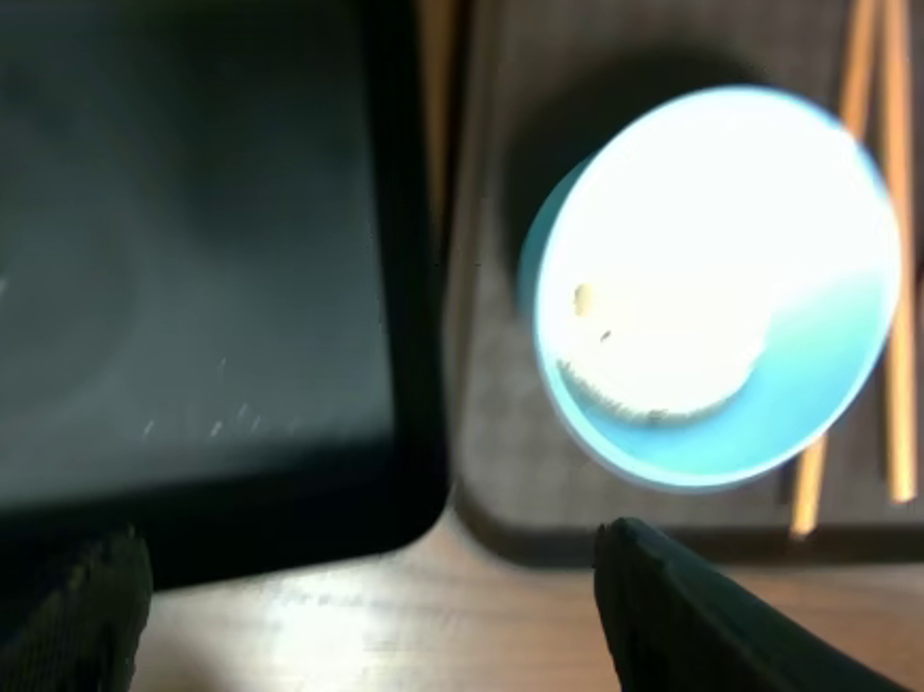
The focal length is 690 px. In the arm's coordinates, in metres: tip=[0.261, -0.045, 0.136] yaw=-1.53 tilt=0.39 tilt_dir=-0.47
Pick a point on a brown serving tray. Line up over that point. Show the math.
Brown serving tray: pixel (520, 54)
Where the gripper would land: (281, 360)
Error right in the picture ≈ 0.079 m
Error up in the picture ≈ 0.103 m
Picture right, in the arm's axes = (cos(yaw), sin(yaw)) = (cos(-1.53), sin(-1.53)) = (0.041, -0.999)
Picture up, in the arm's axes = (-sin(yaw), cos(yaw)) = (0.999, 0.041)
Move = error right * picture right + error up * picture up = 0.079 * (0.041, -0.999) + 0.103 * (0.999, 0.041) = (0.106, -0.075) m
Target = tip + move = (0.261, -0.045) + (0.106, -0.075) = (0.367, -0.120) m
Distance to move = sqrt(0.106^2 + (-0.075)^2) = 0.130 m
Lined up before the move (within 0.02 m)? 0.130 >= 0.02, so no
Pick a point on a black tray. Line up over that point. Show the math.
Black tray: pixel (45, 245)
Where the gripper would land: (281, 360)
Error right in the picture ≈ -0.074 m
Error up in the picture ≈ 0.037 m
Picture right, in the arm's axes = (cos(yaw), sin(yaw)) = (cos(-1.53), sin(-1.53)) = (0.041, -0.999)
Picture up, in the arm's axes = (-sin(yaw), cos(yaw)) = (0.999, 0.041)
Move = error right * picture right + error up * picture up = -0.074 * (0.041, -0.999) + 0.037 * (0.999, 0.041) = (0.034, 0.075) m
Target = tip + move = (0.261, -0.045) + (0.034, 0.075) = (0.295, 0.030) m
Distance to move = sqrt(0.034^2 + 0.075^2) = 0.082 m
Lined up before the move (within 0.02 m)? 0.082 >= 0.02, so no
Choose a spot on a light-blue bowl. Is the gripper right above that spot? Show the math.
Light-blue bowl: pixel (720, 290)
Where the gripper would land: (281, 360)
Error right in the picture ≈ 0.157 m
Error up in the picture ≈ 0.024 m
Picture right, in the arm's axes = (cos(yaw), sin(yaw)) = (cos(-1.53), sin(-1.53)) = (0.041, -0.999)
Picture up, in the arm's axes = (-sin(yaw), cos(yaw)) = (0.999, 0.041)
Move = error right * picture right + error up * picture up = 0.157 * (0.041, -0.999) + 0.024 * (0.999, 0.041) = (0.030, -0.156) m
Target = tip + move = (0.261, -0.045) + (0.030, -0.156) = (0.291, -0.201) m
Distance to move = sqrt(0.030^2 + (-0.156)^2) = 0.159 m
Lined up (within 0.02 m)? 0.159 >= 0.02, so no
